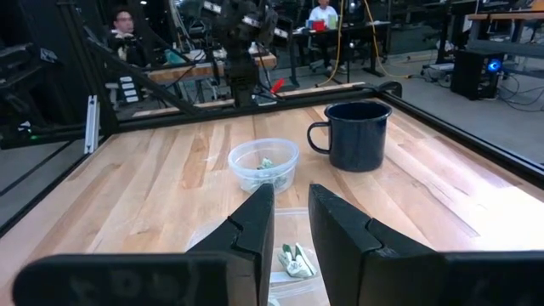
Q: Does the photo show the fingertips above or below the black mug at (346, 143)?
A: Below
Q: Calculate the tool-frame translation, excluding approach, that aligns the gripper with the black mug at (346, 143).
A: Right by 10.4cm, down by 7.8cm
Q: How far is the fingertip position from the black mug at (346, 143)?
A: 33.1cm
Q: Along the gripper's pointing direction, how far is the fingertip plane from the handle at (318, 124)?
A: 34.9cm
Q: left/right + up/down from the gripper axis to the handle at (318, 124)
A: Right by 6.7cm, down by 6.1cm
